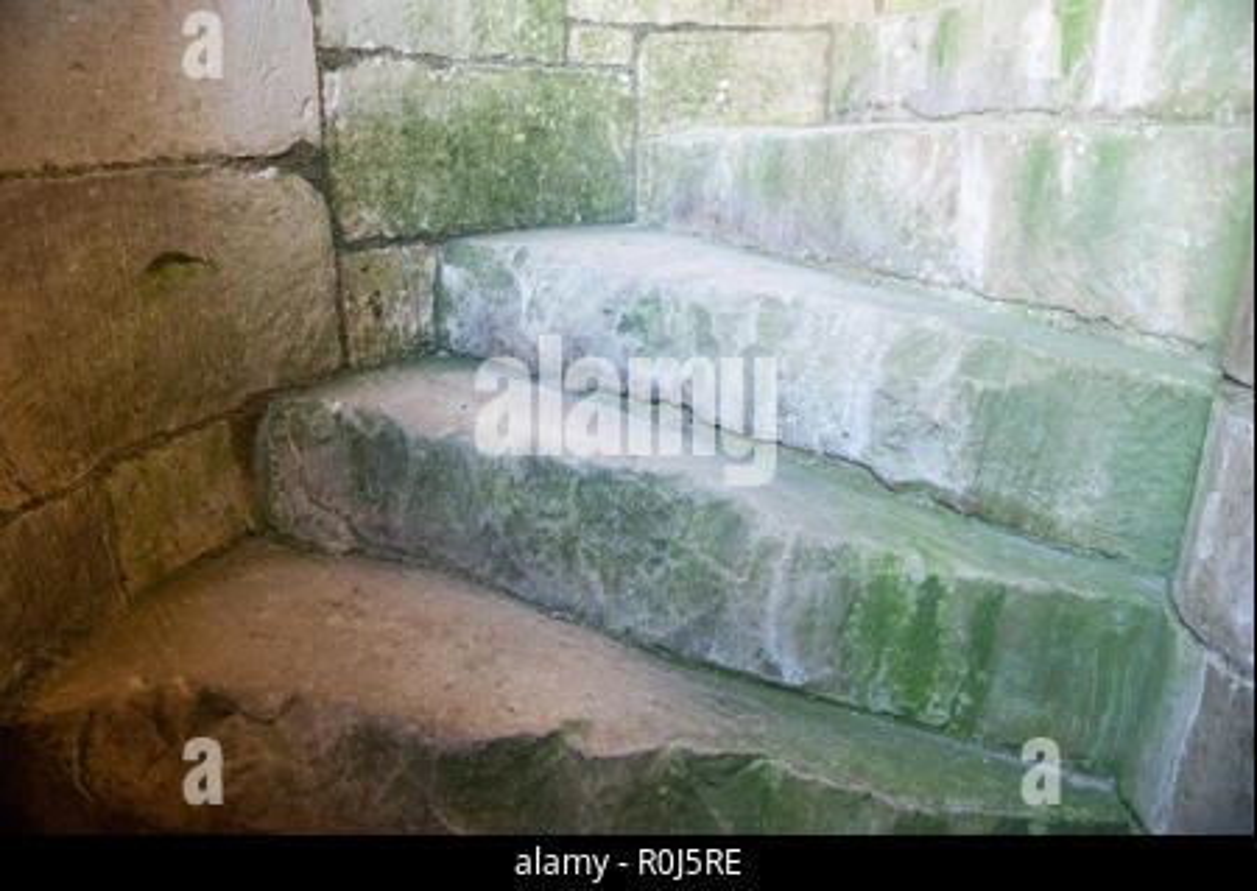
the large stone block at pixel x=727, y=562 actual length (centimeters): 85.0
